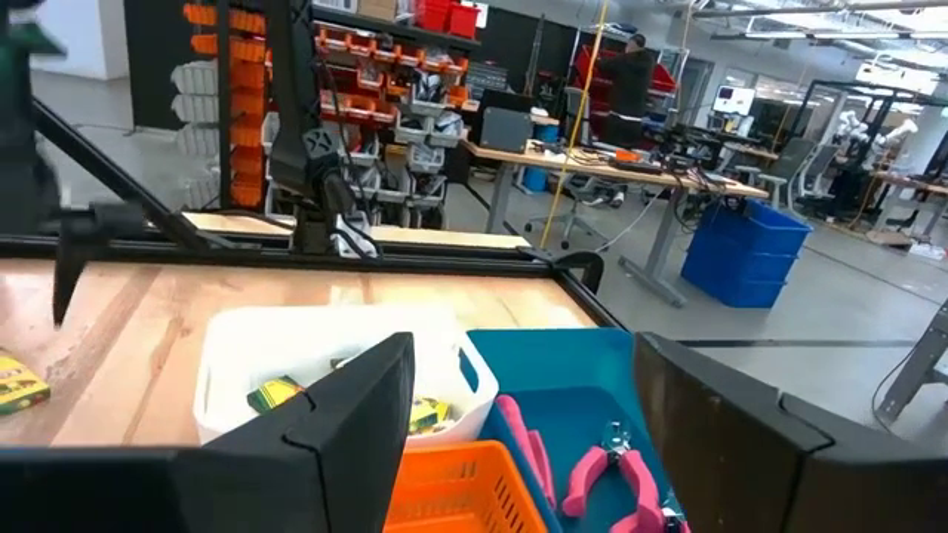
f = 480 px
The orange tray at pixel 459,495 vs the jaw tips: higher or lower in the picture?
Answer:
The orange tray at pixel 459,495 is lower in the picture.
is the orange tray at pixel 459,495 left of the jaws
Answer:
Yep.
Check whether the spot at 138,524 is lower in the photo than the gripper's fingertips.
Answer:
Yep.
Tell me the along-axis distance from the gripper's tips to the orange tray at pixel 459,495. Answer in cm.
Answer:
Around 15.5 centimetres forward.
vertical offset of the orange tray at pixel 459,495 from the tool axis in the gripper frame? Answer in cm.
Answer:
You'd move 20.2 centimetres down.
